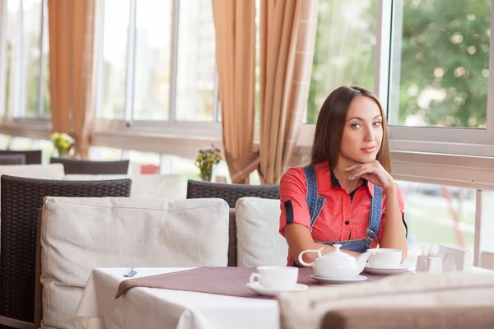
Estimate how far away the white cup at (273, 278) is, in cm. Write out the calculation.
Edges: (249, 277), (297, 279)
True span ≈ 12.1 cm
Apparent span = √((297 - 249)² + (279 - 277)²) = 48 px
Focal length ≈ 770 px
Depth = focal length · true span / apparent span = 770 · 12.1 / 48 = 194.1 cm
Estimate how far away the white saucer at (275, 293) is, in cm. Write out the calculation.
Edges: (247, 286), (308, 288)
True span ≈ 15.1 cm
Apparent span = √((308 - 247)² + (288 - 286)²) = 61 px
Depth = focal length · true span / apparent span = 770 · 15.1 / 61 = 190.6 cm
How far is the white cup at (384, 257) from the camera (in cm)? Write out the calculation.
Edges: (368, 258), (401, 258)
True span ≈ 9.9 cm
Apparent span = 401 - 368 = 33 px
Depth = focal length · true span / apparent span = 770 · 9.9 / 33 = 231.0 cm
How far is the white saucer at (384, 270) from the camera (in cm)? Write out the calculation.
Edges: (364, 269), (408, 270)
True span ≈ 12.8 cm
Apparent span = √((408 - 364)² + (270 - 269)²) = 44 px
Depth = focal length · true span / apparent span = 770 · 12.8 / 44 = 224.0 cm
